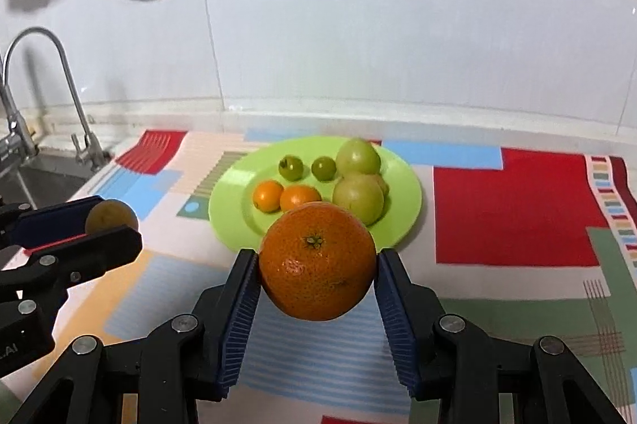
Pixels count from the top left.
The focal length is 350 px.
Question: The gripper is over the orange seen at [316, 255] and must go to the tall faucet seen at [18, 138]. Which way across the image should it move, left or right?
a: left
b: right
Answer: a

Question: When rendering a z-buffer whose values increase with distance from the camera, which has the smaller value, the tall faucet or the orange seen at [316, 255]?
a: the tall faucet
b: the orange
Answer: b

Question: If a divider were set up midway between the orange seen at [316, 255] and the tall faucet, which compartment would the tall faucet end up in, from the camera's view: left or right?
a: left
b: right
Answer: a

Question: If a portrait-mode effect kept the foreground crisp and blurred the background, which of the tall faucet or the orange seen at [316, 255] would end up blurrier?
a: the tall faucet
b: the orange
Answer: a

